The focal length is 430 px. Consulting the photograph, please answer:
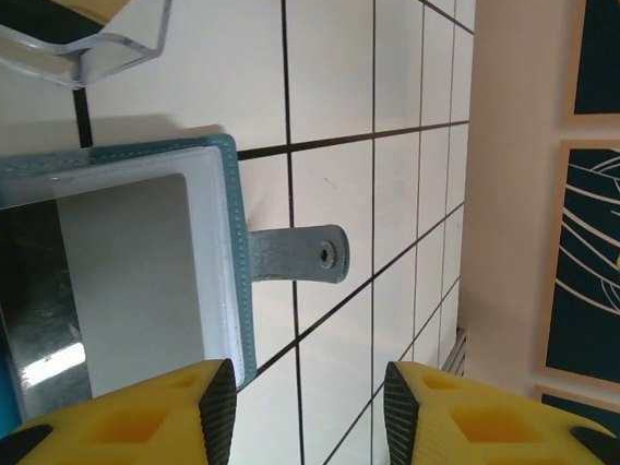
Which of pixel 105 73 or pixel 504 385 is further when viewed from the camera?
pixel 504 385

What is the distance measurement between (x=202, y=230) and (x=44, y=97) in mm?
61

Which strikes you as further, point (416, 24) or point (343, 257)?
point (416, 24)

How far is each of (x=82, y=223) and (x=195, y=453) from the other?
68 mm

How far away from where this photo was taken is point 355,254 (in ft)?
0.916

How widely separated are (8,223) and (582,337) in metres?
0.668

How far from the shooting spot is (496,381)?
651 mm

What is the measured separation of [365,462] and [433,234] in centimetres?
21.9

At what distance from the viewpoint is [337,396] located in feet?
0.921

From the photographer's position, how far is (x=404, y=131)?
1.090 feet

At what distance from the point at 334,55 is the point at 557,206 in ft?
1.491

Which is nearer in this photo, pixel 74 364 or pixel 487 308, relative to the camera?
pixel 74 364

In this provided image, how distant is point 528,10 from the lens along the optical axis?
1.709ft

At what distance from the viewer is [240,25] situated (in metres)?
0.164

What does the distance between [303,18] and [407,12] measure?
0.481ft

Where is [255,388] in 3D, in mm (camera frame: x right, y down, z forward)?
(-25, 72, 201)

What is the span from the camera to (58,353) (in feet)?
0.351

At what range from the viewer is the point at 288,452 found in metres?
0.234

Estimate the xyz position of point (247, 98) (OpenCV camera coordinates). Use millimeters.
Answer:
(-25, -54, 172)

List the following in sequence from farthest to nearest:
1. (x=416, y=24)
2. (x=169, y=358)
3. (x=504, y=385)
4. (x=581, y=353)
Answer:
(x=504, y=385) → (x=581, y=353) → (x=416, y=24) → (x=169, y=358)

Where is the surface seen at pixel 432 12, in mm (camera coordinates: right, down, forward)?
(104, -186, 360)

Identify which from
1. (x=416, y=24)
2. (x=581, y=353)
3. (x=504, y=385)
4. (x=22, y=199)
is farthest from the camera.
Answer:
(x=504, y=385)

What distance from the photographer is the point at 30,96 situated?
0.103 meters
